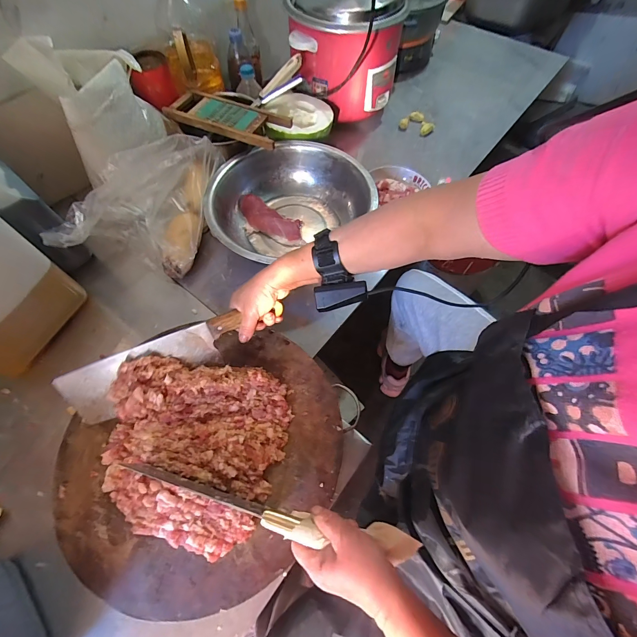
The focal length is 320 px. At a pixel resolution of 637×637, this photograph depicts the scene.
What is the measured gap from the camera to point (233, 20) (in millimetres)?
764

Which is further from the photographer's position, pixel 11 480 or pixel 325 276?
pixel 11 480

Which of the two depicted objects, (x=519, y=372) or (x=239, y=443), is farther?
(x=239, y=443)

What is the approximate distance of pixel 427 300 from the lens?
24.47 inches

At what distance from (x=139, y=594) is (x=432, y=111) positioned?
1.285 meters

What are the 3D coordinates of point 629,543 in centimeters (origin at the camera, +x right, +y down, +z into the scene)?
(15.0, 10.9, 15.6)

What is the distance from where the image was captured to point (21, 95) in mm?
610

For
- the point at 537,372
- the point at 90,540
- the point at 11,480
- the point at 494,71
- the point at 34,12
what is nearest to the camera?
the point at 537,372

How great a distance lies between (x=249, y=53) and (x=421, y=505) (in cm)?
108.8

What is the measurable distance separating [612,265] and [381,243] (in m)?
0.216

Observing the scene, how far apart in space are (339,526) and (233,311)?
0.987 feet

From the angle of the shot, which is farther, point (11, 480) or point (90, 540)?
point (11, 480)

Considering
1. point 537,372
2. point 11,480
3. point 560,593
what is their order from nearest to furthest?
1. point 560,593
2. point 537,372
3. point 11,480

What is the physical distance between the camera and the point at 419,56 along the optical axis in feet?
3.338

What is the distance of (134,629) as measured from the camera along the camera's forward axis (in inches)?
16.44

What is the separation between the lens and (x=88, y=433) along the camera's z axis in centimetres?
46.9

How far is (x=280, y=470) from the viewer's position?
1.460 feet

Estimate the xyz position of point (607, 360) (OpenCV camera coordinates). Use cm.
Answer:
(16.1, 2.3, 17.7)

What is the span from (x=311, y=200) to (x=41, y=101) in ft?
1.919

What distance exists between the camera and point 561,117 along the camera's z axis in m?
1.669

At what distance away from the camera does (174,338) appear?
0.460 meters

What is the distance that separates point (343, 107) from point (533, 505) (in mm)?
954

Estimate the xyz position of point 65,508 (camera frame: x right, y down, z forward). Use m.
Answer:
(-0.342, 0.255, 0.429)
